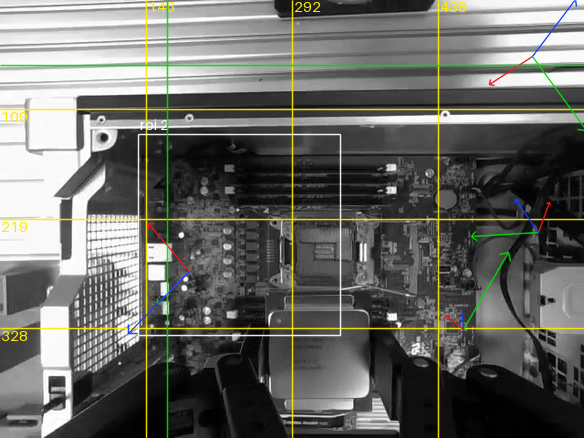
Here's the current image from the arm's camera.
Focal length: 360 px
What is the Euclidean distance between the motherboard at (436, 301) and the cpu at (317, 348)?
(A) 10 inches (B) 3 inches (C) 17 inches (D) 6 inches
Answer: (A) 10 inches
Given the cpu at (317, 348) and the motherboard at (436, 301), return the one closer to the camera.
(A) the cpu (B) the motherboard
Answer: (A) the cpu
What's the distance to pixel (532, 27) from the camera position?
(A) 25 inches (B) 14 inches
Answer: (B) 14 inches
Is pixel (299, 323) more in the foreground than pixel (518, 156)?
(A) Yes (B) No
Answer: (A) Yes
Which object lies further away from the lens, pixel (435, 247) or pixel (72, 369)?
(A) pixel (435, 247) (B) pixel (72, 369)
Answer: (A) pixel (435, 247)
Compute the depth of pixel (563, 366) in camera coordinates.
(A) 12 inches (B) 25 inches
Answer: (A) 12 inches
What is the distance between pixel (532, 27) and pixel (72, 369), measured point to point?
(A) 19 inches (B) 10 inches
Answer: (A) 19 inches
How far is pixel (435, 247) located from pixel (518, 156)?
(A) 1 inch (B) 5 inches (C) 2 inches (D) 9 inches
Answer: (B) 5 inches
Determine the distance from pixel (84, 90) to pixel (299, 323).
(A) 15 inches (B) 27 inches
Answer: (A) 15 inches
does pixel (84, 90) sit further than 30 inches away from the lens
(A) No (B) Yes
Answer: (A) No
